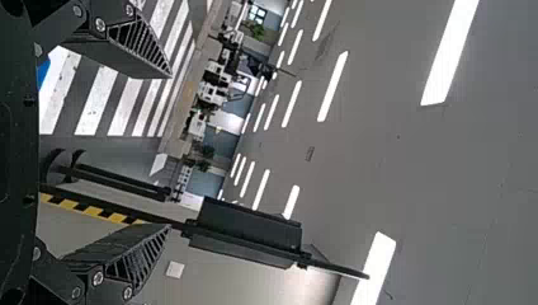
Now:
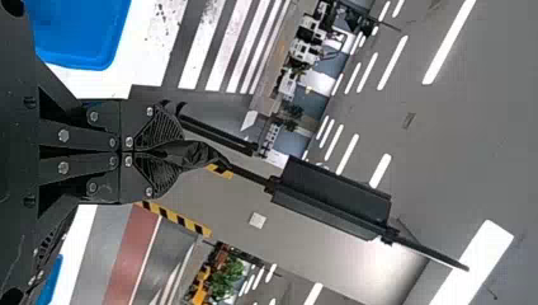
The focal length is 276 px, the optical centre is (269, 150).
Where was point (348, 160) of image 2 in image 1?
[262, 195]
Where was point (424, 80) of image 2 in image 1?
[318, 118]
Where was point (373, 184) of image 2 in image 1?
[287, 215]
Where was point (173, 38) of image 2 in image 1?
[67, 83]
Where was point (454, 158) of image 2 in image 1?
[348, 183]
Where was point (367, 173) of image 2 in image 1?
[280, 205]
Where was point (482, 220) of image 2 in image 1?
[375, 232]
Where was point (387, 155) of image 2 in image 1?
[296, 187]
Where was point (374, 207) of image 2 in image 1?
[288, 236]
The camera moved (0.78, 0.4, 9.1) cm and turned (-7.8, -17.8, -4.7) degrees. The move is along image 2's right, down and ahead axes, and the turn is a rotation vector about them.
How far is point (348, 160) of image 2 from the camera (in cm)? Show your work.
In image 1: (262, 195)
Lens distortion: small
Without the rotation = (262, 195) rotated by (7.8, 17.8, 4.7) degrees = (347, 161)
Shift in x = 347 − 348 = -1 px, too small to triangulate
Depth ≈ 608.0 cm
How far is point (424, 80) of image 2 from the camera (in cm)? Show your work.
In image 1: (318, 118)
Lens distortion: small
Without the rotation = (318, 118) rotated by (7.8, 17.8, 4.7) degrees = (422, 81)
Shift in x = 422 − 424 = -2 px, too small to triangulate
Depth ≈ 395.9 cm
